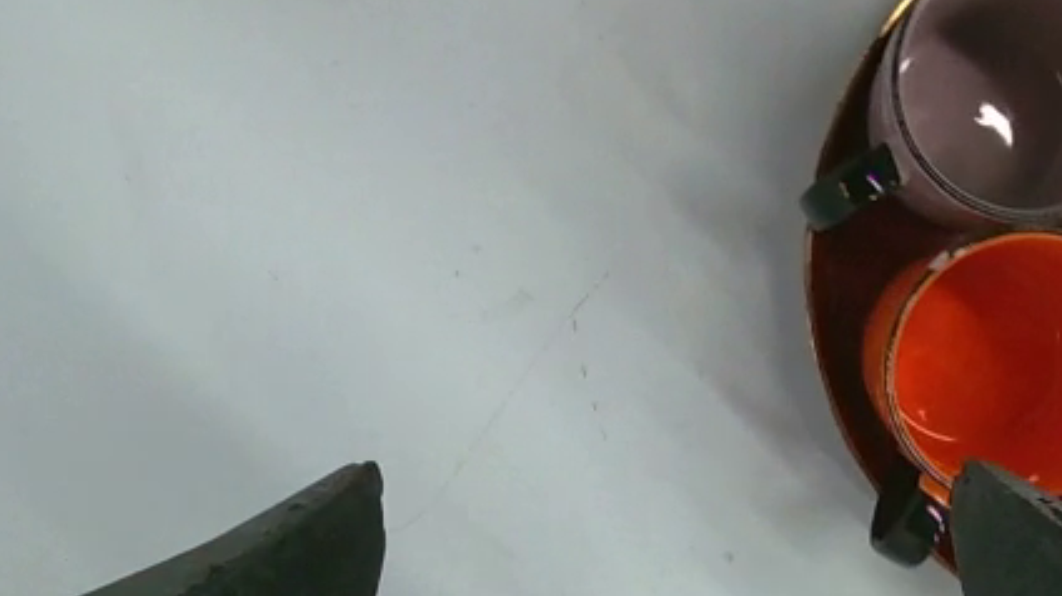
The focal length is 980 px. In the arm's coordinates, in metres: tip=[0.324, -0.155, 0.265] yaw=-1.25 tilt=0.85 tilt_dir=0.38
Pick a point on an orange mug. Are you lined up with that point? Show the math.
Orange mug: at (1010, 346)
Going straight down, the gripper lands at: (714, 392)
Error right in the picture ≈ 0.117 m
Error up in the picture ≈ 0.018 m
Picture right, in the arm's axes = (cos(yaw), sin(yaw)) = (cos(-1.25), sin(-1.25)) = (0.315, -0.949)
Picture up, in the arm's axes = (-sin(yaw), cos(yaw)) = (0.949, 0.315)
Move = error right · picture right + error up · picture up = 0.117 · (0.315, -0.949) + 0.018 · (0.949, 0.315) = (0.054, -0.105) m
New position = tip + move = (0.324, -0.155) + (0.054, -0.105) = (0.378, -0.260) m
Length of the move = √(0.054² + (-0.105)²) = 0.118 m
Lined up (within 0.02 m)? 0.118 ≥ 0.02, so no
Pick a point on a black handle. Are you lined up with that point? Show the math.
Black handle: at (865, 179)
Going straight down, the gripper lands at: (714, 392)
Error right in the picture ≈ 0.052 m
Error up in the picture ≈ 0.073 m
Picture right, in the arm's axes = (cos(yaw), sin(yaw)) = (cos(-1.25), sin(-1.25)) = (0.315, -0.949)
Picture up, in the arm's axes = (-sin(yaw), cos(yaw)) = (0.949, 0.315)
Move = error right · picture right + error up · picture up = 0.052 · (0.315, -0.949) + 0.073 · (0.949, 0.315) = (0.086, -0.026) m
New position = tip + move = (0.324, -0.155) + (0.086, -0.026) = (0.410, -0.181) m
Length of the move = √(0.086² + (-0.026)²) = 0.090 m
Lined up (within 0.02 m)? 0.090 ≥ 0.02, so no
